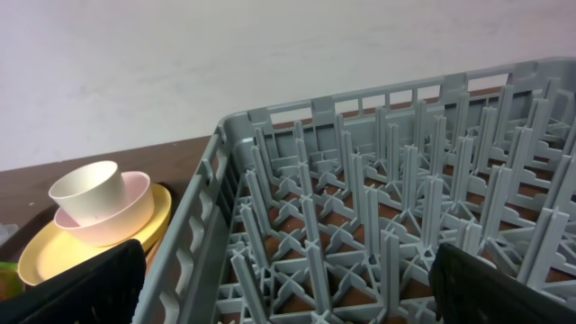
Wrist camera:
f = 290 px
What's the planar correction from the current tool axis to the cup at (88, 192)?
The sideways and vertical offset from the gripper's axis to the cup at (88, 192) is 216 mm left and 92 mm down.
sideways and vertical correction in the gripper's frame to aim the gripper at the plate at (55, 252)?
To line the gripper up with the plate at (55, 252) in its own frame, it should move 296 mm left and 189 mm down.
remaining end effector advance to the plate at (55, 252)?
The fingertips would draw level with the plate at (55, 252) after a forward move of 214 mm.
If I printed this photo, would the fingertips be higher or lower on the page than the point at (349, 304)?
In the photo, the fingertips appear higher than the point at (349, 304).
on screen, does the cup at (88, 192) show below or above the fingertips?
In the photo, the cup at (88, 192) is above the fingertips.
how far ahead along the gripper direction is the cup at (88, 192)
Only counting the approach direction, the cup at (88, 192) is forward of the fingertip plane by 200 mm.
